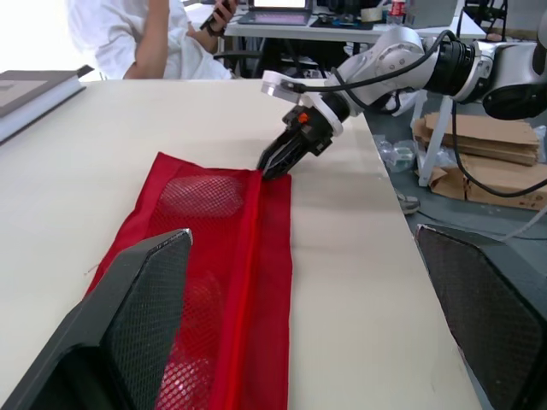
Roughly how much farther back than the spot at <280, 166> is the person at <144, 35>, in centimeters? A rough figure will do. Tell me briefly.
Estimated 52 cm.

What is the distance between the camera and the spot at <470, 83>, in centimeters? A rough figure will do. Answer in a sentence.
I'd estimate 35 cm.

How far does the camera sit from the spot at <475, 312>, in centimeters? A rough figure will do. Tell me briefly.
Approximately 7 cm.

